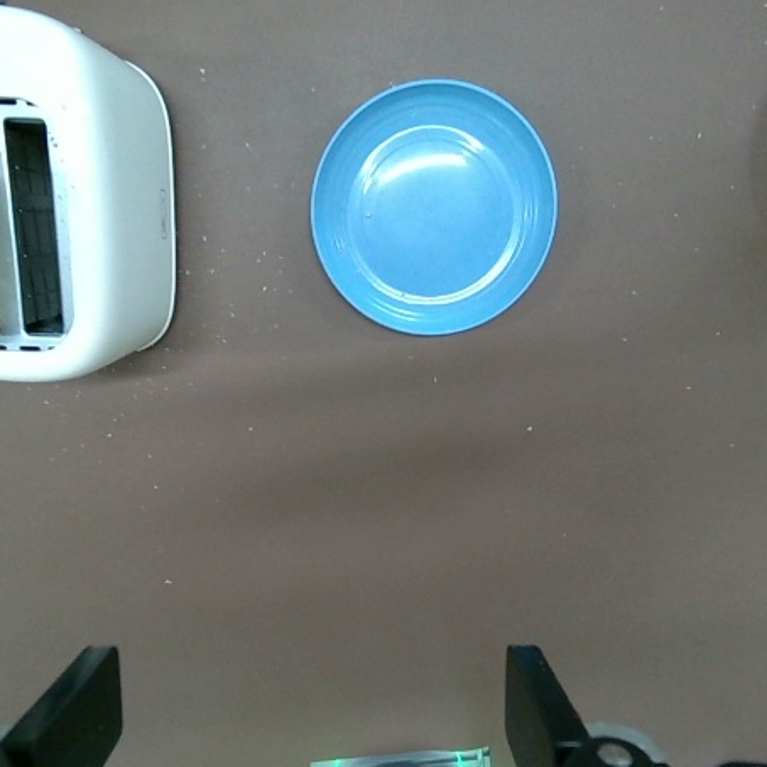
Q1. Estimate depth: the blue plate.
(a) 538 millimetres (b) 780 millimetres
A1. a

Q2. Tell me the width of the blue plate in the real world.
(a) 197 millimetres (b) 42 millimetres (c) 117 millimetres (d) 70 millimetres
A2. a

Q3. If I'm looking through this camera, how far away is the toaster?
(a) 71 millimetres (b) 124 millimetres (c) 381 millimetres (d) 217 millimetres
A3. c

